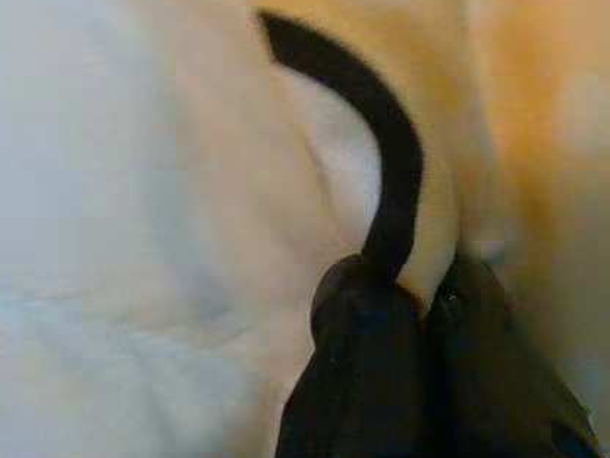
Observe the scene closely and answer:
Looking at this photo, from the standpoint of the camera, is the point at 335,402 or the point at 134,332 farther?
the point at 134,332

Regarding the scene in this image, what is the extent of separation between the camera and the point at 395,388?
0.06 meters

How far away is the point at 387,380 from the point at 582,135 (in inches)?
1.72

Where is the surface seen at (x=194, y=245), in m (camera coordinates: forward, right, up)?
(0.088, -0.016, -0.003)

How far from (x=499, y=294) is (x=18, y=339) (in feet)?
0.22

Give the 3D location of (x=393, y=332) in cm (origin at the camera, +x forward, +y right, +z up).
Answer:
(7.0, 1.1, -1.2)

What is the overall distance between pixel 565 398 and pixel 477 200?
0.03m

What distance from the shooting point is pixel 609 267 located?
8.5cm

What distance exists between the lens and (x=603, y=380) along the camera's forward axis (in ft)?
0.30

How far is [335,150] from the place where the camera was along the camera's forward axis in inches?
3.12

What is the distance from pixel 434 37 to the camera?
7.8 centimetres

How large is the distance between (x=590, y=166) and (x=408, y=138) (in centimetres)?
2.6

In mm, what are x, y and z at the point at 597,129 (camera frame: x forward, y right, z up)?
(77, 40, 13)

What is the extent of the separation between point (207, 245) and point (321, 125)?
0.02m

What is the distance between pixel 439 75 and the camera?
7.9 centimetres

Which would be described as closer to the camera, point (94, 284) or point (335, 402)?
point (335, 402)

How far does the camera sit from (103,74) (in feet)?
0.27

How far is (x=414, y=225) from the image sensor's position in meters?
0.08

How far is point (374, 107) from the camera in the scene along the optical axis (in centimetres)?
7.7

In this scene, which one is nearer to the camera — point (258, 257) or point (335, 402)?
point (335, 402)
